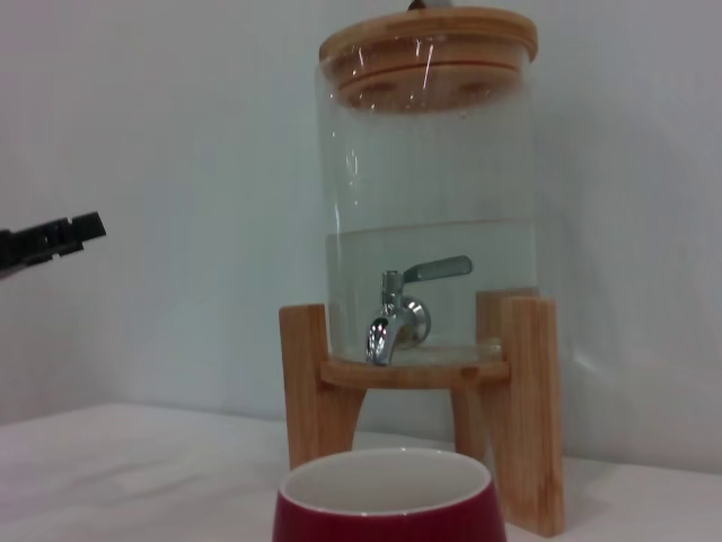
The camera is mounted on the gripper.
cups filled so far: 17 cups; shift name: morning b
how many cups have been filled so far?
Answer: 17 cups
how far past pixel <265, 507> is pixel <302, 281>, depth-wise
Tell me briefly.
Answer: 23.9 cm more distance.
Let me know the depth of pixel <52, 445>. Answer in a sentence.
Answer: I'd estimate 73.1 cm.
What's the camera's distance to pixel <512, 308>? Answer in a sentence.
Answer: It's 42.4 cm away.
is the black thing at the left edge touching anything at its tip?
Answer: no, its tip is just out in the open with nothing against it.
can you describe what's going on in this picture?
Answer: a clear drink dispenser with a wooden lid and a metal tap sits on a wooden stand, partly filled with clear liquid. in front of it is a dark red cup with a white inside, cut off by the bottom of the frame. the surface and the wall behind are pale, and a black object pokes in from the left.
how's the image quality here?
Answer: it's a bit dim and soft, with slightly grainy, muted colors.
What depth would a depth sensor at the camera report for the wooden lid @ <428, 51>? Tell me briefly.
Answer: Approximately 42.3 cm.
